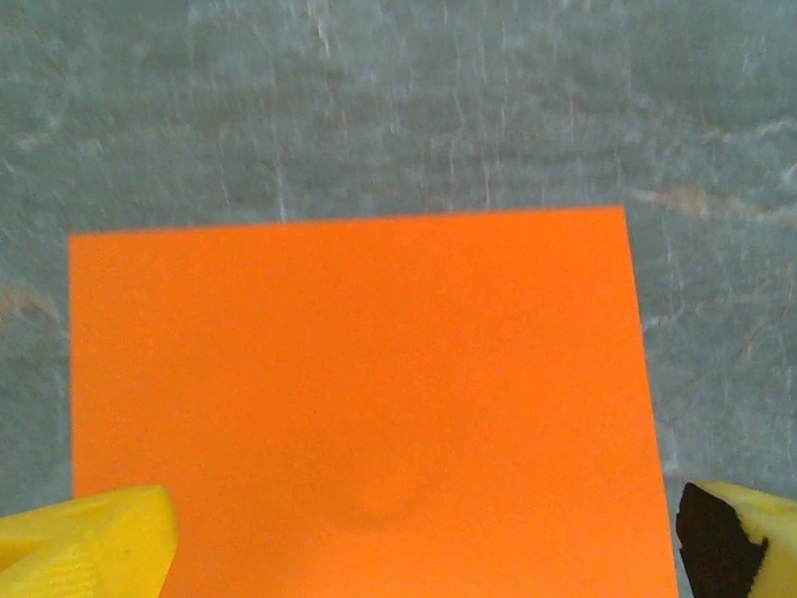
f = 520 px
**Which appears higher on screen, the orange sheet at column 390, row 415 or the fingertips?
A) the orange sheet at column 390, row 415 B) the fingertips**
A

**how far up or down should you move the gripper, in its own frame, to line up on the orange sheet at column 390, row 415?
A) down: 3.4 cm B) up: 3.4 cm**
A

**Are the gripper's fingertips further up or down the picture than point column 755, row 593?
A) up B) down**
A

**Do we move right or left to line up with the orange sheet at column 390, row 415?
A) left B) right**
A

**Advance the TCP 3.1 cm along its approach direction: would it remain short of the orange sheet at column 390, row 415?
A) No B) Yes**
B

